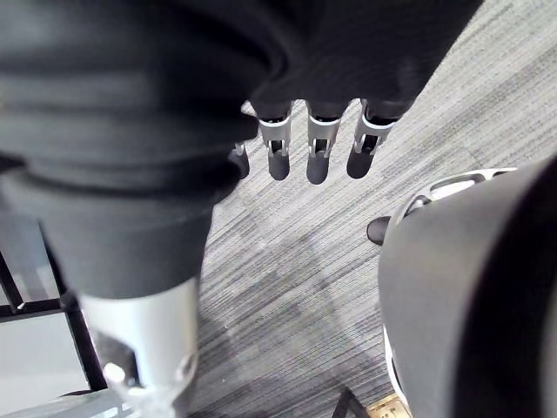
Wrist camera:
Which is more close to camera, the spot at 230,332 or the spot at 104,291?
the spot at 104,291
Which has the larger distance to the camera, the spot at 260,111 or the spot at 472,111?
the spot at 472,111
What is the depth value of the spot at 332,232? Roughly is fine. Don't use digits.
six hundred thirty-eight millimetres
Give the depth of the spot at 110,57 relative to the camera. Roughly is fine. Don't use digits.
thirty-nine millimetres
